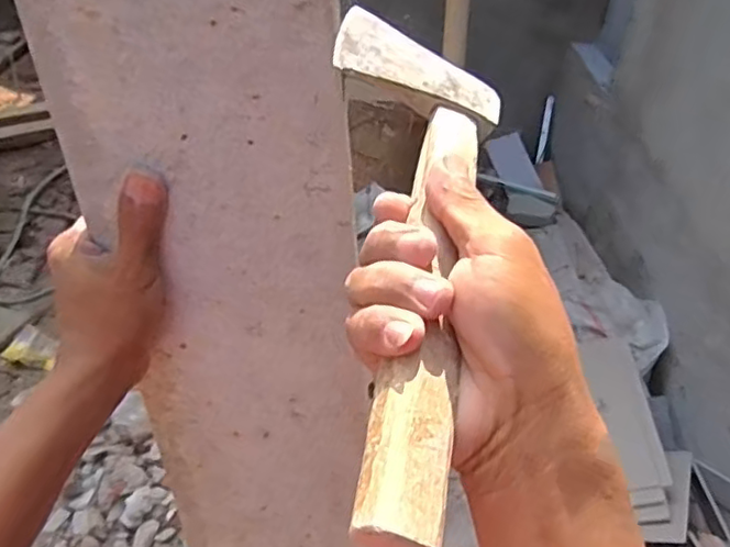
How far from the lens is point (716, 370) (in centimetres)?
180.1

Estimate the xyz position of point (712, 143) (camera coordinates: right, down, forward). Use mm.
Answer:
(1025, -384, 1928)

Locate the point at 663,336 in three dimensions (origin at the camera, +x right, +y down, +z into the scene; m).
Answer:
(0.942, 0.199, 2.065)

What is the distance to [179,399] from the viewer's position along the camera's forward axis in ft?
1.69

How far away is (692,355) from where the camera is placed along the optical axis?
1.93 metres

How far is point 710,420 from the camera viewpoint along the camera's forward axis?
1.79 m

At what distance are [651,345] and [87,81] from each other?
2010mm

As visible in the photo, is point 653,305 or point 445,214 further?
point 653,305

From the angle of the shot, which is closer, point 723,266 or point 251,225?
point 251,225

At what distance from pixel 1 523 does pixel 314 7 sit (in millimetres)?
306

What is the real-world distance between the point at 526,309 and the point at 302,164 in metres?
0.19

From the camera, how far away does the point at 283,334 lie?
46.8cm

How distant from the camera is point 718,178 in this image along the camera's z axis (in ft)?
6.17

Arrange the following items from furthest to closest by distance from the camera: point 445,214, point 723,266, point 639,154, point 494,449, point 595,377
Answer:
point 639,154 → point 595,377 → point 723,266 → point 445,214 → point 494,449

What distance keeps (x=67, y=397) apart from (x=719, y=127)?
198.1cm

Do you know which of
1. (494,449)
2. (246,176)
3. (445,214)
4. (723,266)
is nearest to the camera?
(494,449)

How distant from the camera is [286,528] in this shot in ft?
1.91

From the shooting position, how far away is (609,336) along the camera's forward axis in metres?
2.23

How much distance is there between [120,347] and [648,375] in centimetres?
201.0

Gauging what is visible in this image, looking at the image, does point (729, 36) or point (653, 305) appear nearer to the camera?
point (729, 36)

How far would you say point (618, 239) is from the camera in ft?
8.52

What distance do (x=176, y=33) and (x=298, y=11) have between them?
7.0cm

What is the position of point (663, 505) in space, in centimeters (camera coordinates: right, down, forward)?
(69.7, 54.4, 152.3)
